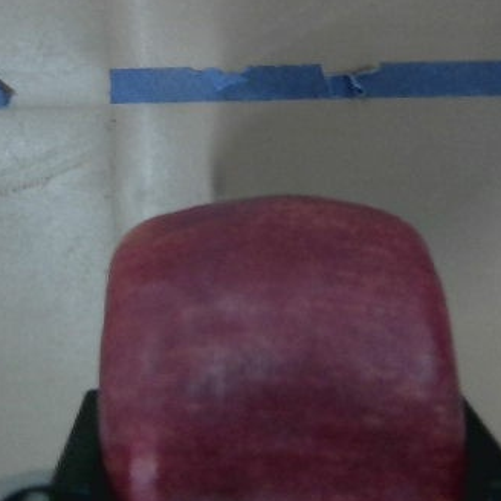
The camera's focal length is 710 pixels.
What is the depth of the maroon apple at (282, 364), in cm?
13.1
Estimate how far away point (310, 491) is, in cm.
12.5
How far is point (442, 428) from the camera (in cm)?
12.6
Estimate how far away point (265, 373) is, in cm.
12.6
